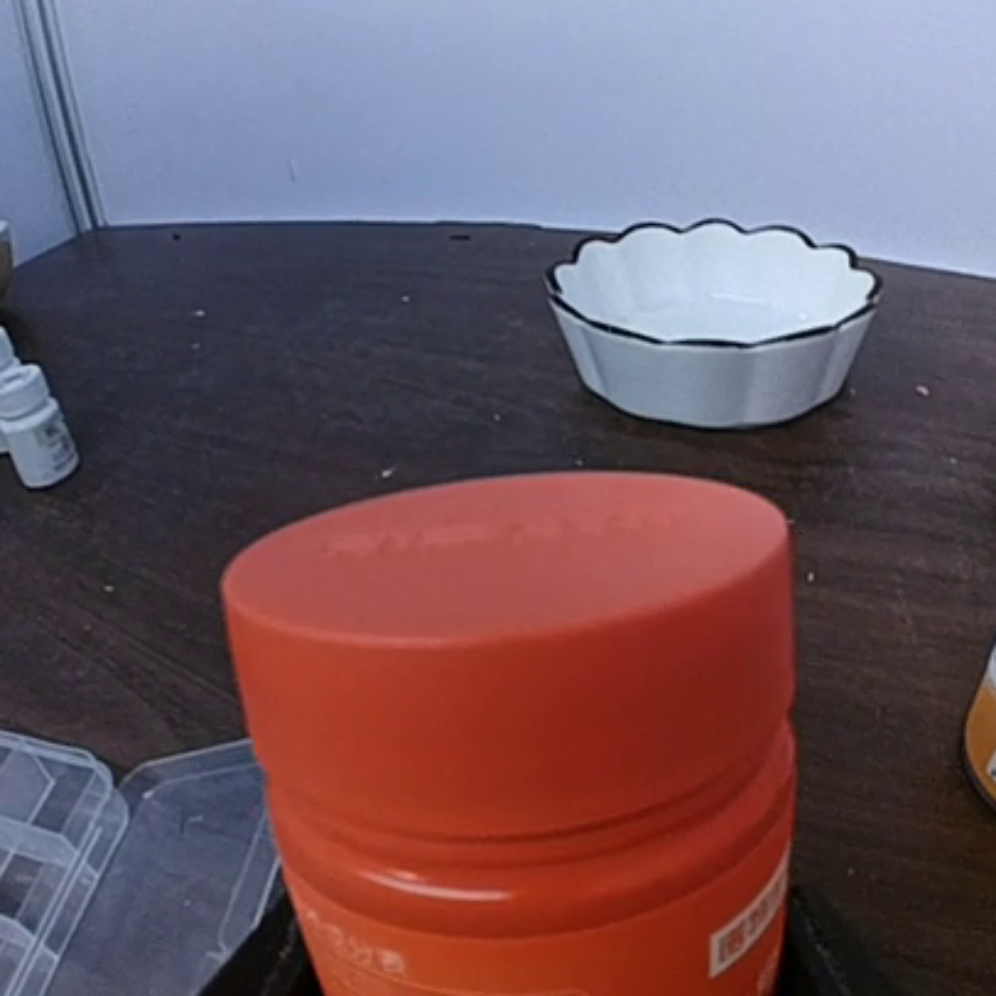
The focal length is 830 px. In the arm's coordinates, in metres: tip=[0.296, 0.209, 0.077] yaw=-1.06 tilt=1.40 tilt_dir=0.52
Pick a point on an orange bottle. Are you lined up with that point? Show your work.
Orange bottle: pixel (516, 685)
Where the gripper would land if lowered vertically: (555, 930)
Offset right in the image ≈ 0.003 m
Offset up in the image ≈ -0.011 m (measured parallel to the ground, though from here the point appears above the landing spot)
Image right, in the arm's axes = (cos(yaw), sin(yaw)) = (cos(-1.06), sin(-1.06)) = (0.489, -0.872)
Image up, in the arm's axes = (-sin(yaw), cos(yaw)) = (0.872, 0.489)
Move = offset right × image right + offset up × image up = 0.003 × (0.489, -0.872) + (-0.011) × (0.872, 0.489) = (-0.008, -0.008) m
New position = tip + move = (0.296, 0.209) + (-0.008, -0.008) = (0.288, 0.201) m
Length of the move = √((-0.008)² + (-0.008)²) = 0.011 m
Lined up (within 0.02 m)? 0.011 < 0.02, so yes
